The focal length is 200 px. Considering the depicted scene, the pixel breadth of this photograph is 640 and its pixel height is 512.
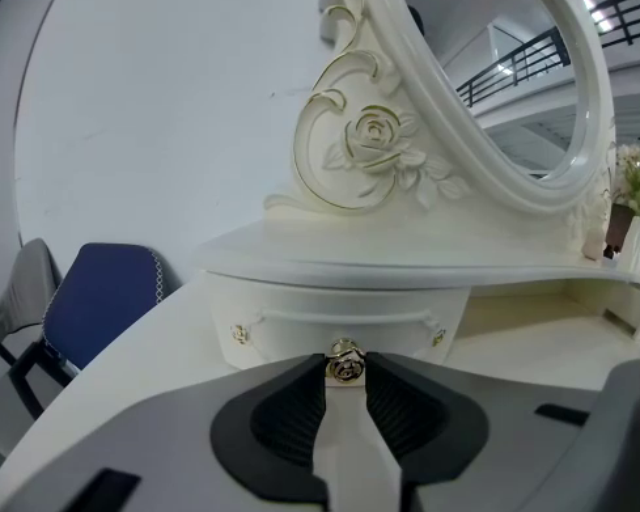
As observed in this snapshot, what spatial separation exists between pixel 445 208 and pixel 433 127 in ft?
0.322

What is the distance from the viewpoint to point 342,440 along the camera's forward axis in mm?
89

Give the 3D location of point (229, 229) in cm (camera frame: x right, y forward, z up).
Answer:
(-12.5, 26.4, 3.6)

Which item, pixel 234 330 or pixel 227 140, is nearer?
pixel 234 330

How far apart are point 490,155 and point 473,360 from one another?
22.9 centimetres

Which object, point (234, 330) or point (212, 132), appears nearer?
point (234, 330)

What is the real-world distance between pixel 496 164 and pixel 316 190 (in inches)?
8.73

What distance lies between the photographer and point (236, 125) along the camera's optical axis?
0.743 feet

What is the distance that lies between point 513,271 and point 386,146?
0.522 ft

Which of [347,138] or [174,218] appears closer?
[347,138]

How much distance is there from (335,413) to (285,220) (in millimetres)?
186

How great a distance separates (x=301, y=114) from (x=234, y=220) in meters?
0.156

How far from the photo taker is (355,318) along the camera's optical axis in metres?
0.107

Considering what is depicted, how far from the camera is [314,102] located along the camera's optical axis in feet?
0.594

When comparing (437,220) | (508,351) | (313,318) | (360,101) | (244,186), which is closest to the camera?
(313,318)

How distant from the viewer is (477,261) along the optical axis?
0.361ft

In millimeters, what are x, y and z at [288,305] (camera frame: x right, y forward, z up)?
(-19, 115, -29)

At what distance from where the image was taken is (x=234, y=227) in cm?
26.1

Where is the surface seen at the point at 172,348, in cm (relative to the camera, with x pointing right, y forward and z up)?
(-13.3, 14.7, -8.1)

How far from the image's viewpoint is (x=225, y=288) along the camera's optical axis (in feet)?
0.380

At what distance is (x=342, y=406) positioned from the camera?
118mm

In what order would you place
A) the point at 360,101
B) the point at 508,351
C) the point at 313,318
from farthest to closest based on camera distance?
1. the point at 360,101
2. the point at 508,351
3. the point at 313,318

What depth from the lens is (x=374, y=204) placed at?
0.213 meters
